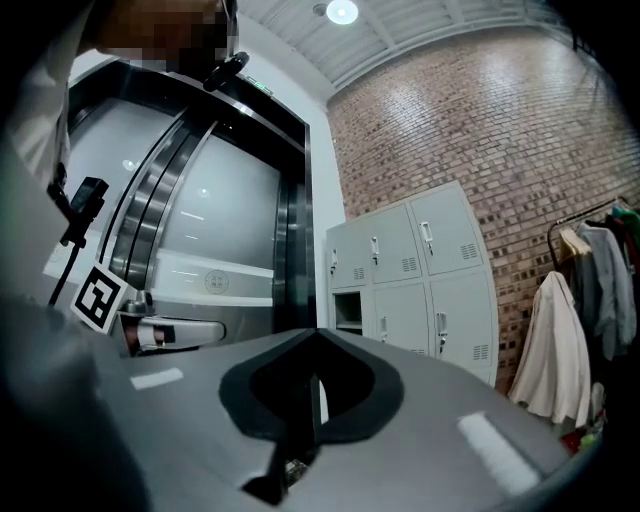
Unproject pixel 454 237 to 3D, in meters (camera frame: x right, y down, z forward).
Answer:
(0.542, -0.060, 0.491)

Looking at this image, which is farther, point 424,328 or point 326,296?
point 326,296

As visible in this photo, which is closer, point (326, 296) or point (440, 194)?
point (440, 194)

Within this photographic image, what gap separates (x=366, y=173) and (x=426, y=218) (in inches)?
35.14

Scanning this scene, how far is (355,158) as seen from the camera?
1381 mm

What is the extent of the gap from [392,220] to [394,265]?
22.7 cm

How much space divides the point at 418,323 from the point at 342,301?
1.511 feet

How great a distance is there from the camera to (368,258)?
2.595 ft

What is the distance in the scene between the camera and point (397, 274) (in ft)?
2.16

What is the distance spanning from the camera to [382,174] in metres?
1.14

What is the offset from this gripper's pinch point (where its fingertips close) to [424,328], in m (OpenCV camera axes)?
(0.445, 0.269, 0.415)

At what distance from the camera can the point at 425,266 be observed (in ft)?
1.87

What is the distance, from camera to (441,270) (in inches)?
20.36

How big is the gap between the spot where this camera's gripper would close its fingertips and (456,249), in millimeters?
668

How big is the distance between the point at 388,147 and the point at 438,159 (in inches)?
18.41

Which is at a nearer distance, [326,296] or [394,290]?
[394,290]

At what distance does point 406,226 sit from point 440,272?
260mm

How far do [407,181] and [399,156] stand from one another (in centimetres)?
25.5

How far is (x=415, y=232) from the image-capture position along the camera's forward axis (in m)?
0.62

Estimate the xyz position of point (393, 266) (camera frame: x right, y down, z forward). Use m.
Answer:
(0.351, 0.069, 0.681)

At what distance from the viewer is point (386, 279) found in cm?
69.7

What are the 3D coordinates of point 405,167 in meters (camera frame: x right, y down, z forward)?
(0.654, -0.652, 0.982)

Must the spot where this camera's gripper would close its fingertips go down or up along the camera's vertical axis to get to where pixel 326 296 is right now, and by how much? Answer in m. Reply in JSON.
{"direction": "down", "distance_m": 0.226}

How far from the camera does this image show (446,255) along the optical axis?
0.51 m
